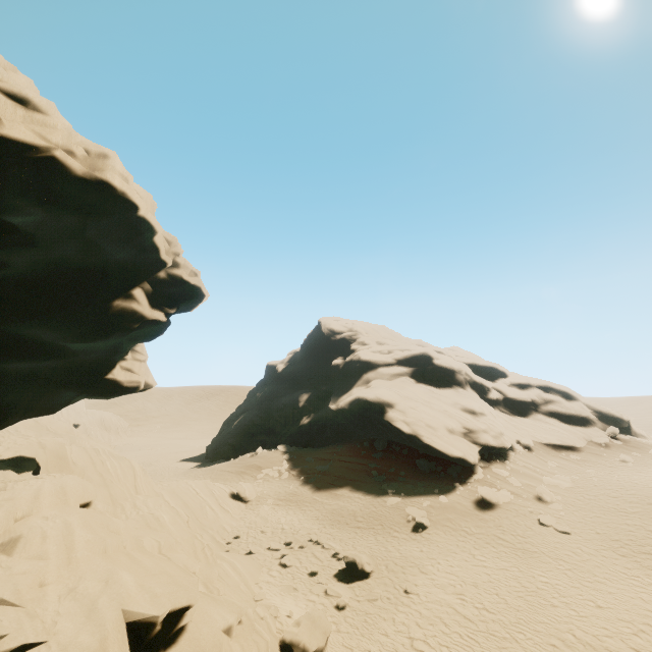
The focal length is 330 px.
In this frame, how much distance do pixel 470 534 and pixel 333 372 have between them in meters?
27.4

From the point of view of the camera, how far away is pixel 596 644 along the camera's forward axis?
11.3m

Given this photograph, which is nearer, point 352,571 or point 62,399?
point 62,399

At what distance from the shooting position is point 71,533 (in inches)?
268

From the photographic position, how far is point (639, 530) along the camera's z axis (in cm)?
1869

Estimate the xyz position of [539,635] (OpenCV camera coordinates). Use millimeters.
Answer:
(7626, 11048, 11648)

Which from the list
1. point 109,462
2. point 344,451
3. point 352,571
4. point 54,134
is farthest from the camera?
point 344,451

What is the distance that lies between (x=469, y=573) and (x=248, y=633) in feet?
42.7

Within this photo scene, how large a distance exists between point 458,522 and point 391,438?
11.0 metres

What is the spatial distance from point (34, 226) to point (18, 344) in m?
3.80

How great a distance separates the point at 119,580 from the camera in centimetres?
587

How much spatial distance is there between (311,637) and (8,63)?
77.1 feet

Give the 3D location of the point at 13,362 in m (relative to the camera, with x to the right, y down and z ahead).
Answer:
(-9.04, 1.05, 9.44)

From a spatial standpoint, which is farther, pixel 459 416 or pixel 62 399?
pixel 459 416

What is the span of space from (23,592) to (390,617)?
12558 millimetres

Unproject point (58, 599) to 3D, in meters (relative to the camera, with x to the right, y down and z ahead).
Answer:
(-4.43, 4.53, 5.40)

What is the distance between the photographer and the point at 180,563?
939cm

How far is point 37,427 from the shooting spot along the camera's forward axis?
86.7 ft

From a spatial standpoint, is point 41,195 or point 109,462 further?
point 109,462

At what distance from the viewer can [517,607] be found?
13117 millimetres

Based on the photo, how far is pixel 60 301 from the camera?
8945 mm

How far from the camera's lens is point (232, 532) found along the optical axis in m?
20.8

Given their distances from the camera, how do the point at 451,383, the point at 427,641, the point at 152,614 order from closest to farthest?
1. the point at 152,614
2. the point at 427,641
3. the point at 451,383
